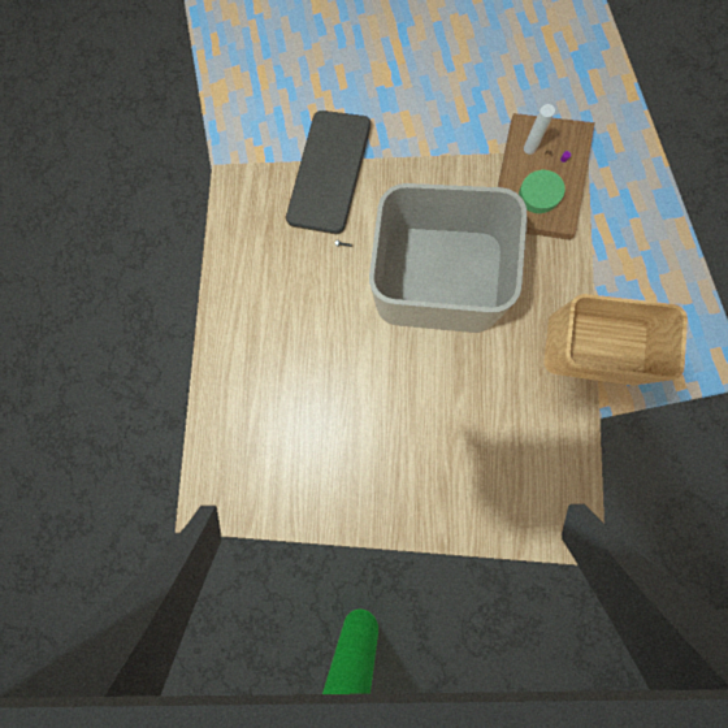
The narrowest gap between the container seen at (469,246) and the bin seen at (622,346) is 5.1 centimeters.
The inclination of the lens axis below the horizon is 80 degrees.
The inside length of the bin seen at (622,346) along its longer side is 8.9 centimeters.
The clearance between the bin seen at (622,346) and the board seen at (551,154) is 7.8 centimeters.
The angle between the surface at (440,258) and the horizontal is 0 degrees.
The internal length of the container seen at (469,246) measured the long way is 12.2 centimeters.
